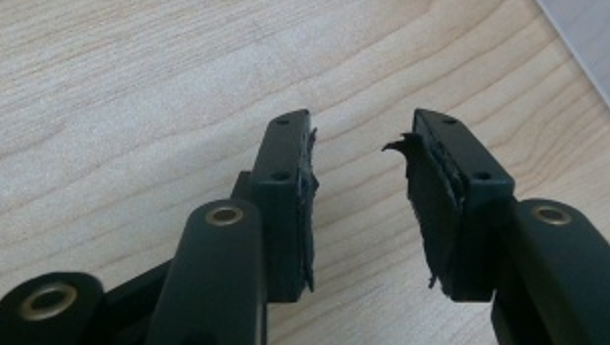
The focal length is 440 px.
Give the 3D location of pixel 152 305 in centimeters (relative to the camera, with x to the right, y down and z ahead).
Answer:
(-2.4, 2.1, 7.3)

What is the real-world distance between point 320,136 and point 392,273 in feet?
0.155

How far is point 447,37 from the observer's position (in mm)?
149

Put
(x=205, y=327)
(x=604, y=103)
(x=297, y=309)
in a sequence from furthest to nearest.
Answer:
(x=604, y=103) > (x=297, y=309) > (x=205, y=327)

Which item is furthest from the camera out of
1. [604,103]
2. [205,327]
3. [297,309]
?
[604,103]

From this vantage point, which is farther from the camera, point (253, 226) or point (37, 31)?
point (37, 31)

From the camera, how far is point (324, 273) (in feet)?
0.424

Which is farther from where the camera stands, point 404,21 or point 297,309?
point 404,21

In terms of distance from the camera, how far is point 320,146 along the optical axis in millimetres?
137

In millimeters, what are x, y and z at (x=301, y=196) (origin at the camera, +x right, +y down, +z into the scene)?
(0, 5, 87)

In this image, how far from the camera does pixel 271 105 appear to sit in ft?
0.455

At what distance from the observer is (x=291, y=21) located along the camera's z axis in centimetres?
14.5

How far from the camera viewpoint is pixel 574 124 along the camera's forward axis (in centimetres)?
14.6

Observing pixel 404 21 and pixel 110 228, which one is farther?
pixel 404 21

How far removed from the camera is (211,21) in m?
0.143

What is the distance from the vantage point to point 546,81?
149mm

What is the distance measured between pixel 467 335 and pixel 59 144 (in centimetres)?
13.2

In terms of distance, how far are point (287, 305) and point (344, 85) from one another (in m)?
0.070

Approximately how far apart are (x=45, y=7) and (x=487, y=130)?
147 mm

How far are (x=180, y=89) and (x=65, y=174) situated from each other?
0.133 feet

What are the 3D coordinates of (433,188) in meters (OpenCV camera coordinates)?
(0.027, 0.003, 0.092)

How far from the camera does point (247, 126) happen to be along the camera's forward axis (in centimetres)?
13.6

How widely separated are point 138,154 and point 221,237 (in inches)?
2.84
